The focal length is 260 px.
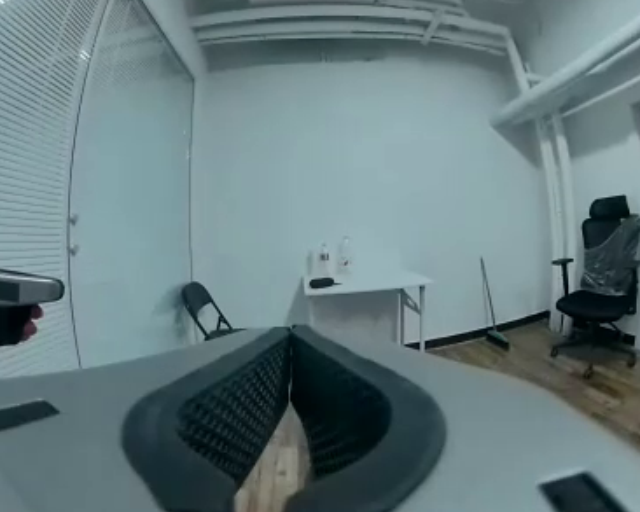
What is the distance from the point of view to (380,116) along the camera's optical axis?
2.12 meters

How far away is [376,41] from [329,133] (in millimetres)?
1161

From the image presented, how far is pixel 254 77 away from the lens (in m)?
1.99

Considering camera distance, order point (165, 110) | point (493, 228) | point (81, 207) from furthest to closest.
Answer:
point (493, 228) → point (165, 110) → point (81, 207)

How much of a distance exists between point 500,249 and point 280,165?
2.21 metres

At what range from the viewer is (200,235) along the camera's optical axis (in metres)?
2.02

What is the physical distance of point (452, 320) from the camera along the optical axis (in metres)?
2.36

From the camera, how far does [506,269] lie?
2367mm

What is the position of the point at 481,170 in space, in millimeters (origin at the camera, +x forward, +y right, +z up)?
(2255, 1567, 751)

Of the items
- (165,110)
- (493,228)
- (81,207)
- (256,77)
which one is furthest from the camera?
(493,228)

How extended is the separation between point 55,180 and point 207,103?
1.76 m

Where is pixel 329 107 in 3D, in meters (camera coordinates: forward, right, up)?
(2.077, 0.105, 1.293)

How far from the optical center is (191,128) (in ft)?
5.78

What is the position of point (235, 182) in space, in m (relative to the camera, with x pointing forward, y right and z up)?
(2.072, -0.710, 0.601)

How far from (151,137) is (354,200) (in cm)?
158.5

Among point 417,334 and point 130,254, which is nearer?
point 130,254

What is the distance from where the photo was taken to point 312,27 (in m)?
1.64

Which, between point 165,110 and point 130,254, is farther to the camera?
point 165,110

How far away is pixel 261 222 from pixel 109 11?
5.722 ft

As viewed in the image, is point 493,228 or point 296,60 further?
point 493,228

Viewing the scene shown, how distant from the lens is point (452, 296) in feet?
7.66

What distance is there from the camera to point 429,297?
91.09 inches

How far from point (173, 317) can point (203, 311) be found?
450 mm
